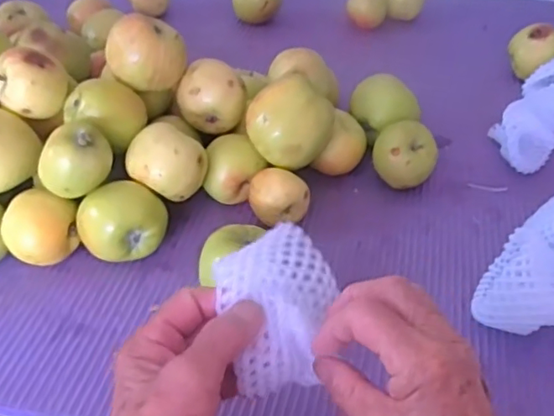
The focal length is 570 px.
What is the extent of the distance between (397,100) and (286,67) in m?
0.12

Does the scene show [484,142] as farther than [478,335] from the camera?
Yes

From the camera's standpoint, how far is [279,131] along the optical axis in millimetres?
491

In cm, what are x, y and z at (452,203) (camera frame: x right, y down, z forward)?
(17.0, -0.4, 53.5)

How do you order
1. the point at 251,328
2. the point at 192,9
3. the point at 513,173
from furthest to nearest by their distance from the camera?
the point at 192,9, the point at 513,173, the point at 251,328

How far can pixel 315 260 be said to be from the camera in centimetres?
32.9

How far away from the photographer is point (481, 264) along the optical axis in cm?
47.4

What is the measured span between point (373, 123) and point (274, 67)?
4.38 inches

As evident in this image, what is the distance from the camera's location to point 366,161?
0.56 metres

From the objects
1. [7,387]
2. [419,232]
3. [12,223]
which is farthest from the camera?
[419,232]

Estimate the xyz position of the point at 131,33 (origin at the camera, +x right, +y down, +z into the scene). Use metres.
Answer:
(-0.117, -0.142, 0.481)

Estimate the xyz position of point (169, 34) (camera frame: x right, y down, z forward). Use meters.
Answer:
(-0.090, -0.148, 0.500)

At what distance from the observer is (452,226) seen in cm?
51.2

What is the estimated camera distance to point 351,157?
1.795ft

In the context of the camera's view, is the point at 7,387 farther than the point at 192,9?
No

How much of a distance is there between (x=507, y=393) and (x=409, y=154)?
22.7 centimetres

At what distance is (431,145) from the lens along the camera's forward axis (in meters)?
0.53

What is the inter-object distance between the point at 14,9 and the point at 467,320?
1.986ft

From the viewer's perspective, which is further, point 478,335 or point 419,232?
point 419,232

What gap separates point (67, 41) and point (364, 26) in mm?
390

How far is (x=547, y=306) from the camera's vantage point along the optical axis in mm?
391

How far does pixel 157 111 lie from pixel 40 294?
0.19m

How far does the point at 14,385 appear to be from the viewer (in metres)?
0.41
